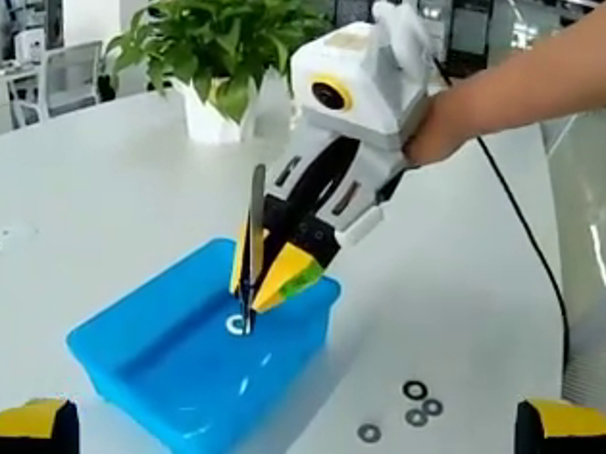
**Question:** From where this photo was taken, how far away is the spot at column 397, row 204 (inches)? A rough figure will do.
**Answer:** 21

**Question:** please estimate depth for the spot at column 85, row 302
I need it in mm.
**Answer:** 332

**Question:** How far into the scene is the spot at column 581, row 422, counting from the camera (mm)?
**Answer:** 75

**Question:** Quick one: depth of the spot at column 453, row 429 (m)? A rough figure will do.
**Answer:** 0.24

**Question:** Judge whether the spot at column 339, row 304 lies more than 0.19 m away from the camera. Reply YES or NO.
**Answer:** YES

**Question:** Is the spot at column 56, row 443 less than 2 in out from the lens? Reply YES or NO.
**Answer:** NO

